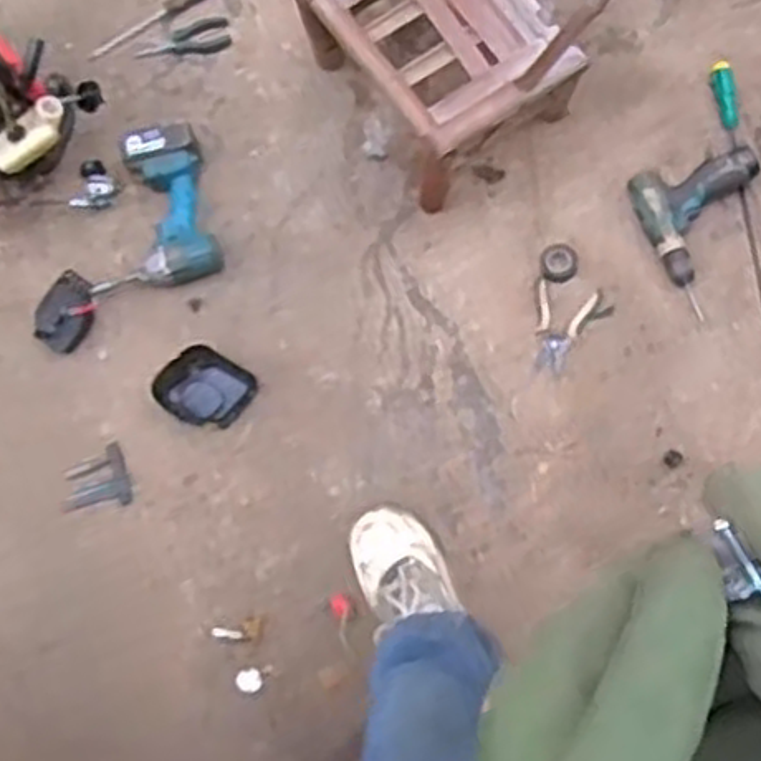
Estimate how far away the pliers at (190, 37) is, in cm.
176.7
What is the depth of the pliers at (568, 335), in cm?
159.9
